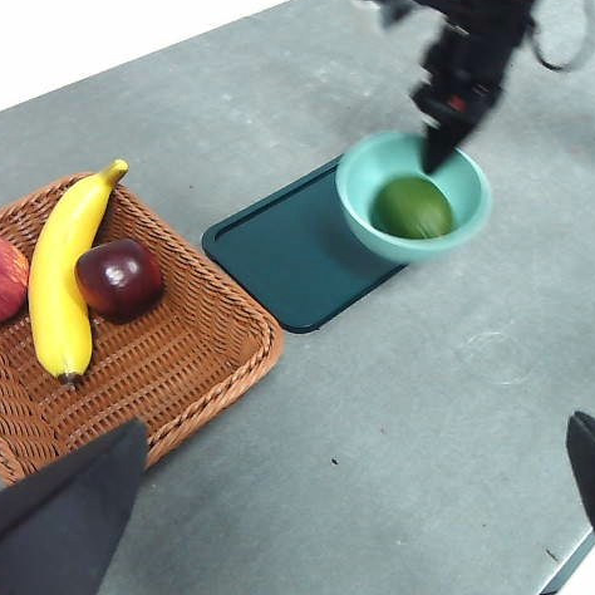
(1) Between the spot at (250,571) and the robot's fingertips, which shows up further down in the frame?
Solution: the spot at (250,571)
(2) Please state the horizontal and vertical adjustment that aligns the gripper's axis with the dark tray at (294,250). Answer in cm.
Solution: left: 6.3 centimetres, then down: 7.8 centimetres
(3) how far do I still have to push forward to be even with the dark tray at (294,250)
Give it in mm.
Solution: 412 millimetres
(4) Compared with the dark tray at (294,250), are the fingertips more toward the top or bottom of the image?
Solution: bottom
